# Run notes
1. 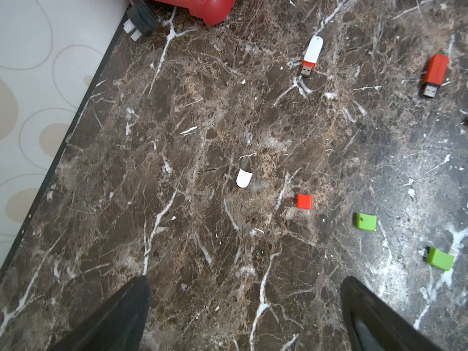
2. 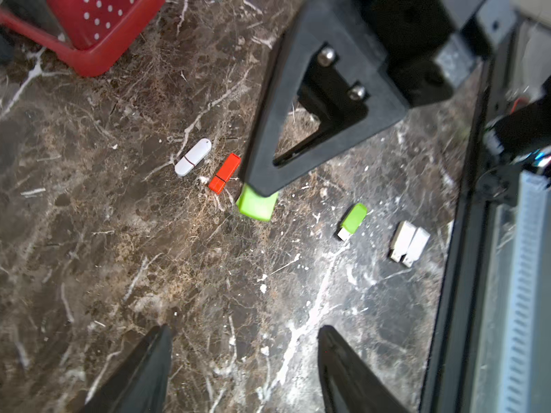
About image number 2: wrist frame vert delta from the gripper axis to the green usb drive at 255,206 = up by 0.032 m
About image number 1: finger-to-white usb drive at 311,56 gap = 0.283 m
